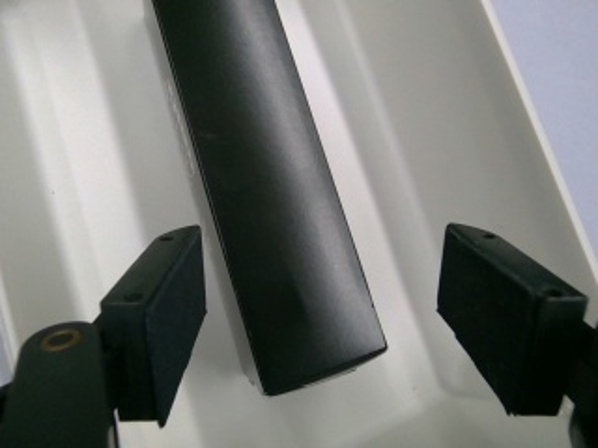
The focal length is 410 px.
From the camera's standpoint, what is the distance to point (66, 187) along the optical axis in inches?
7.01

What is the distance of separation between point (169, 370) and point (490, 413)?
0.562 feet

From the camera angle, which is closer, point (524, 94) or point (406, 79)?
point (524, 94)

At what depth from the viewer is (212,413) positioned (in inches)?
7.06

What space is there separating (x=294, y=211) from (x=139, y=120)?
9.9cm

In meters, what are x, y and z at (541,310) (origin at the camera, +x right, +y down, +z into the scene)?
(0.040, 0.015, 0.068)

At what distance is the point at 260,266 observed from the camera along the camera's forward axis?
0.467 feet

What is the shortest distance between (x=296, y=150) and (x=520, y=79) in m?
0.098

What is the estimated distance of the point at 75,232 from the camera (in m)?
0.176

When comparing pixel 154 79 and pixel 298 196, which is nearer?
pixel 298 196

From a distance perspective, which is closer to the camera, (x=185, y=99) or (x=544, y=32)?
(x=185, y=99)

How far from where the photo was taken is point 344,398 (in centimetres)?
20.0

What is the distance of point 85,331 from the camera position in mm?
65

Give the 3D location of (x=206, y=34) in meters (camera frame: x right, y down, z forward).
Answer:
(-0.035, -0.072, 0.153)

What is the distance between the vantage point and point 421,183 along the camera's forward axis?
22.6 cm

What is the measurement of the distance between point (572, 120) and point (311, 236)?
0.832 feet

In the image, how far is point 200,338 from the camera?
0.184 m
